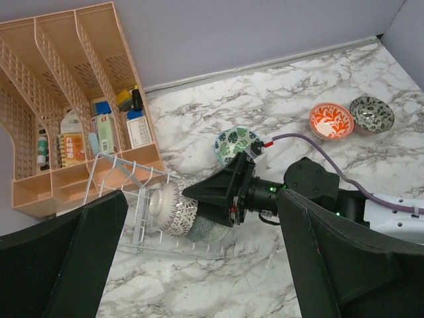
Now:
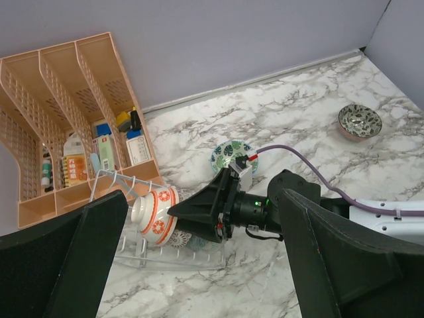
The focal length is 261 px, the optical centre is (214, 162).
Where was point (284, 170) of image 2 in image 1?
moved
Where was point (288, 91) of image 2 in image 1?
[298, 77]
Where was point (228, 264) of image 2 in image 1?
[226, 254]
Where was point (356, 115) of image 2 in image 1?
[367, 108]
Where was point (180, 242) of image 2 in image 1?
[180, 231]
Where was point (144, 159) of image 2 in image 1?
[145, 141]
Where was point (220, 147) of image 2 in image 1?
[224, 133]
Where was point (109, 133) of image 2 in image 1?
[109, 112]
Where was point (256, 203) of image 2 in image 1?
moved
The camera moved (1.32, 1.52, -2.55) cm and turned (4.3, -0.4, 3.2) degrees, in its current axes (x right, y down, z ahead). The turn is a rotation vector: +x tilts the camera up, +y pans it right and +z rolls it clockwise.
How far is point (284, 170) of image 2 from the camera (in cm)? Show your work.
In image 1: it moved, so can't triangulate
Estimated depth ≈ 36.4 cm
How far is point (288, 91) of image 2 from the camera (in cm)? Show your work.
In image 1: (298, 77)
Lens distortion: small
Corrected for the turn = (298, 77) rotated by (-4.3, 0.4, -3.2) degrees = (294, 94)
Shift in x = 294 - 288 = 6 px, too small to triangulate
Estimated depth ≈ 85.8 cm
